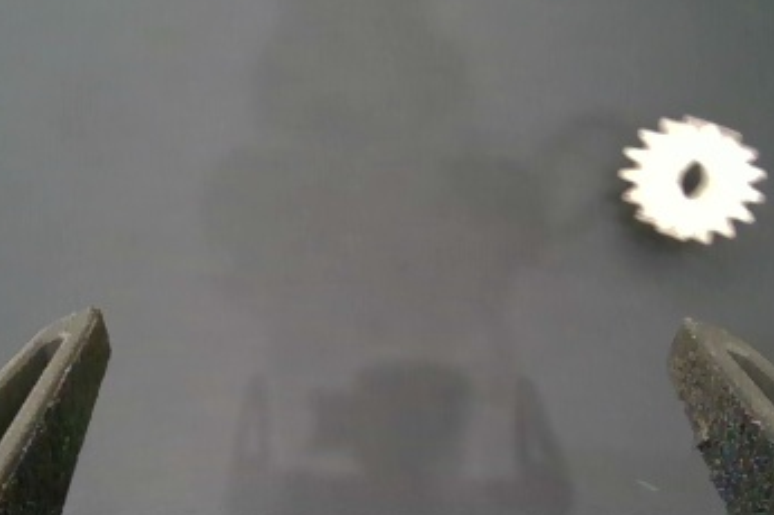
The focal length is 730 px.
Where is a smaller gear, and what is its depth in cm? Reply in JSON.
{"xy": [694, 175], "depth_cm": 26.1}
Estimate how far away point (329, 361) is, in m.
0.29
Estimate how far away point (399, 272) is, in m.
0.29
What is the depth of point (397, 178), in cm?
28.9
